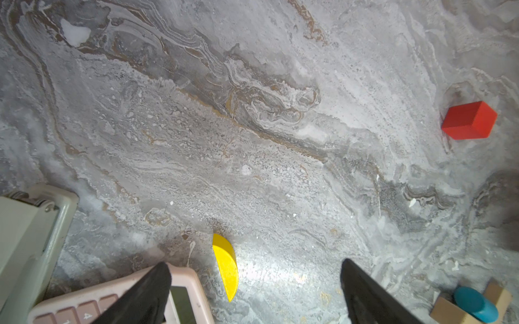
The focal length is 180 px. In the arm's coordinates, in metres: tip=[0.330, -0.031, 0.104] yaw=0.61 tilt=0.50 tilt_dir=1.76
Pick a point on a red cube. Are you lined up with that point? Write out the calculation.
Red cube: at (469, 120)
Going straight down, the gripper lands at: (235, 217)
Offset right in the picture ≈ 0.260 m
Offset up in the picture ≈ 0.096 m
Picture right, in the arm's axes = (cos(yaw), sin(yaw)) = (cos(0.61), sin(0.61)) = (0.820, 0.573)
Picture up, in the arm's axes = (-sin(yaw), cos(yaw)) = (-0.573, 0.820)
Move = offset right * picture right + offset up * picture up = 0.260 * (0.820, 0.573) + 0.096 * (-0.573, 0.820) = (0.158, 0.228) m
Target = tip + move = (0.330, -0.031) + (0.158, 0.228) = (0.488, 0.197) m
Distance to move = sqrt(0.158^2 + 0.228^2) = 0.277 m
Lined up (within 0.02 m)? 0.277 >= 0.02, so no
